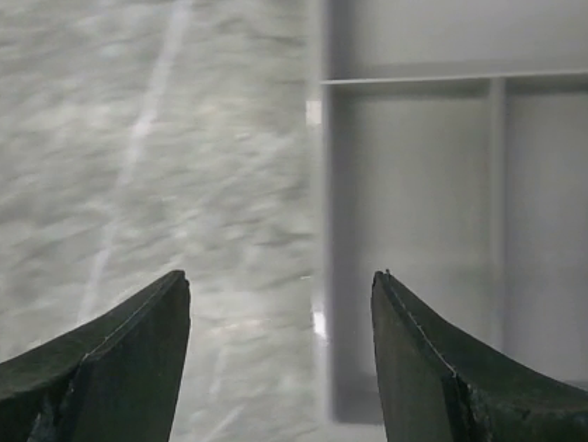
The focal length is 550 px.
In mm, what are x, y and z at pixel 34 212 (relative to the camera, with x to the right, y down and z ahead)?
(-133, -4, 283)

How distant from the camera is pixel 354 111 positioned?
25.0 centimetres

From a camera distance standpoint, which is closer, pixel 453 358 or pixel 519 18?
pixel 453 358

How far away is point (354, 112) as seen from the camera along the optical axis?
250 millimetres

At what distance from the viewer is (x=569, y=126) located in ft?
0.775

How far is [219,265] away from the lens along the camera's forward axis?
0.882 feet

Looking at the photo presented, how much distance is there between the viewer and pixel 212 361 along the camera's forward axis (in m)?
0.274

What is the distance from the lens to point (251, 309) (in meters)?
0.268

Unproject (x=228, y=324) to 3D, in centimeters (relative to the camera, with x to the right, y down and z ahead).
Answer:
(-3.2, 5.1, 27.1)

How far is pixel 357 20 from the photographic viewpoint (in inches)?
9.68

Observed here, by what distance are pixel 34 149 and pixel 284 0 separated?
0.146m

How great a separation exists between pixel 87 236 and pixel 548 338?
22.5 cm

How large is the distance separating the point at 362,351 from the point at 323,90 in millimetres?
121

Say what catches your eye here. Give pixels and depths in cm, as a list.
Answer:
- grey tray (498,163): 23.9 cm

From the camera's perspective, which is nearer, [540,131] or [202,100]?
[540,131]

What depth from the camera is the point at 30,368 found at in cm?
8.3

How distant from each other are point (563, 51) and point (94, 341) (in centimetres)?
22.4

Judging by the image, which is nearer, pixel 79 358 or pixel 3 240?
pixel 79 358
